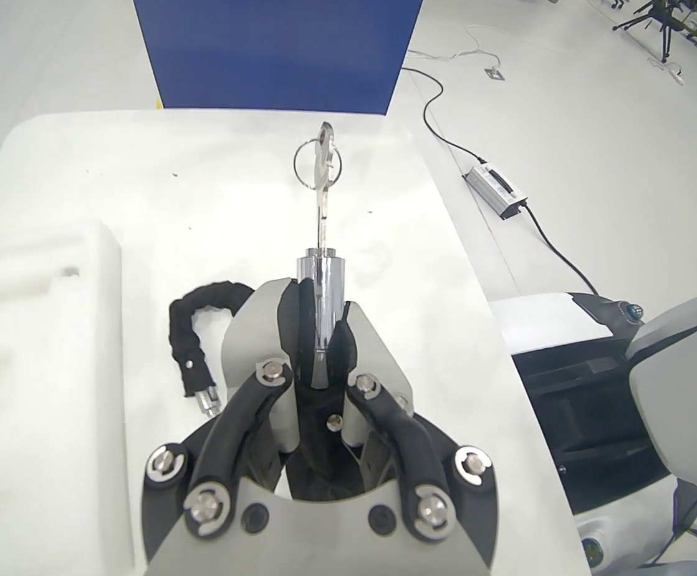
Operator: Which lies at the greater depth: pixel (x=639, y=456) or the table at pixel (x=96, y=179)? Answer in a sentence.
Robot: Out of pixel (x=639, y=456) and the table at pixel (x=96, y=179), the one further from the camera is pixel (x=639, y=456).
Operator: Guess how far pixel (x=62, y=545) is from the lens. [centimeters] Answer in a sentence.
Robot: The z-distance from the camera to pixel (x=62, y=545) is 15 cm.
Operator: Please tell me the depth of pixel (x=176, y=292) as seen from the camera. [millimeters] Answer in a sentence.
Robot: In camera coordinates, pixel (x=176, y=292) has a depth of 293 mm.
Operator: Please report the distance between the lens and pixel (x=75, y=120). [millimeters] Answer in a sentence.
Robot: Looking through the camera, pixel (x=75, y=120) is about 387 mm away.
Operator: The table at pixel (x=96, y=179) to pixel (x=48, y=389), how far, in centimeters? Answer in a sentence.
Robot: The vector from the table at pixel (x=96, y=179) to pixel (x=48, y=389) has a length of 27 cm.
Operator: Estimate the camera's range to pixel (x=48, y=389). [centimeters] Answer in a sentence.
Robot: From where the picture was taken, pixel (x=48, y=389) is about 20 cm away.
